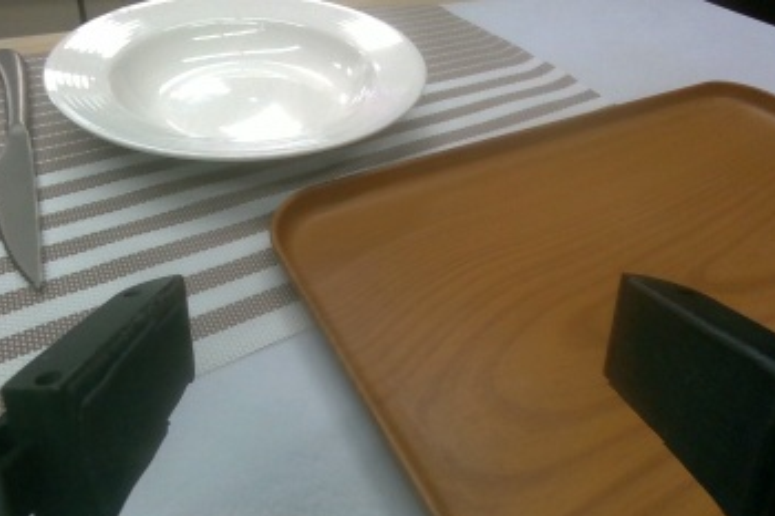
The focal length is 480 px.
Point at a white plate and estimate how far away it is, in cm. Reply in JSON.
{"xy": [222, 80], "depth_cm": 31.1}
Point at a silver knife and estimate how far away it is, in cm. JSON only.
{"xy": [12, 173], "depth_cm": 24.0}
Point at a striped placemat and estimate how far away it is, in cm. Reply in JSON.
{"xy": [151, 215], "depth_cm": 22.9}
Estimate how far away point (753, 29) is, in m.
0.486
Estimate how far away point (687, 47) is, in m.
0.436
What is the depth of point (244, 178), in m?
0.254
